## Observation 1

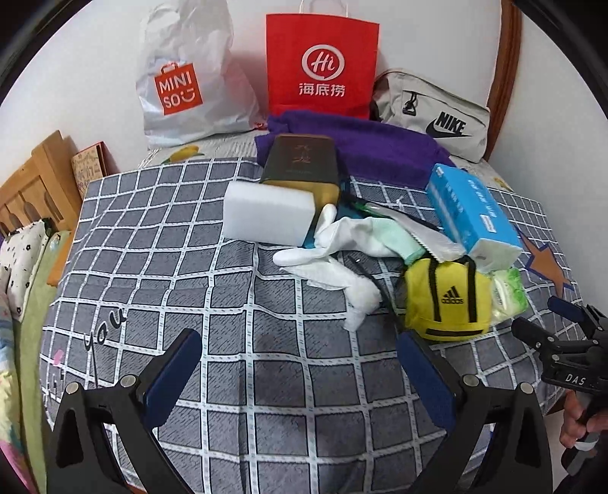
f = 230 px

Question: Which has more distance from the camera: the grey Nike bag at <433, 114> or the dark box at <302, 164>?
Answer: The grey Nike bag.

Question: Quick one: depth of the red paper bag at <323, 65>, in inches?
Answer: ~13.5 inches.

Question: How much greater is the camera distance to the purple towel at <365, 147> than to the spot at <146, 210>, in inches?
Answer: ~4.9 inches.

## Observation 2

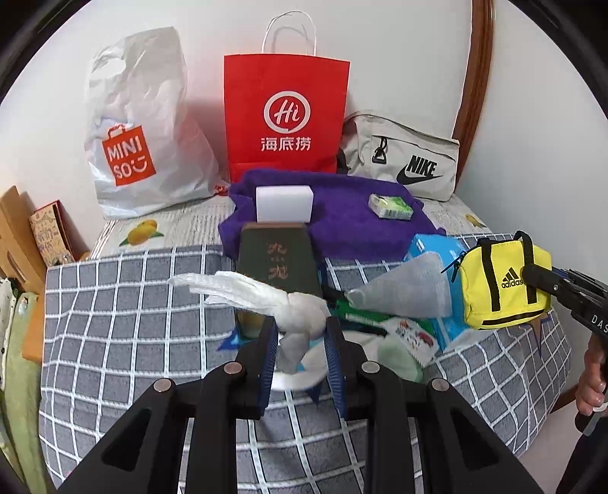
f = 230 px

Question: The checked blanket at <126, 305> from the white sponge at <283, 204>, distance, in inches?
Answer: ~10.1 inches.

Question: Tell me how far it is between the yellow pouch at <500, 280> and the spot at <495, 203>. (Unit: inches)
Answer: ~24.8 inches.

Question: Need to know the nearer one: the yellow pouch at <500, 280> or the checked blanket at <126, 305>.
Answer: The yellow pouch.

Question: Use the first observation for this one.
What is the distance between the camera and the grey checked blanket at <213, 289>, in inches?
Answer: ~7.7 inches.

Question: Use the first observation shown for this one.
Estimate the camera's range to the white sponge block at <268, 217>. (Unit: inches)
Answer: ~8.1 inches.

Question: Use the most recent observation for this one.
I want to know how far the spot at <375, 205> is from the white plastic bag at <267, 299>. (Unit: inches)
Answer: ~13.4 inches.

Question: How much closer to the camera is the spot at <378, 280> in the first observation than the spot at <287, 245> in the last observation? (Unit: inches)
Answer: 1.3 inches.

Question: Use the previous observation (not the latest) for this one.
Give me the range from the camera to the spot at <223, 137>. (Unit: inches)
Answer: ~16.3 inches.

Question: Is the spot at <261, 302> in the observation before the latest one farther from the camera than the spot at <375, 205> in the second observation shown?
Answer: No.

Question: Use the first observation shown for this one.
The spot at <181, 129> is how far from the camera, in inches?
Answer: ~14.5 inches.

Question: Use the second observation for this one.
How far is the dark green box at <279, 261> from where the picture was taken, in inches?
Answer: ~9.0 inches.

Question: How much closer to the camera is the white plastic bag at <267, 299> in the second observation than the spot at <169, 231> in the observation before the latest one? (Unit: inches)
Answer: 4.6 inches.

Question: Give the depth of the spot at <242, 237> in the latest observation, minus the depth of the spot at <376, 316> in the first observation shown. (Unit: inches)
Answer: 2.4 inches.

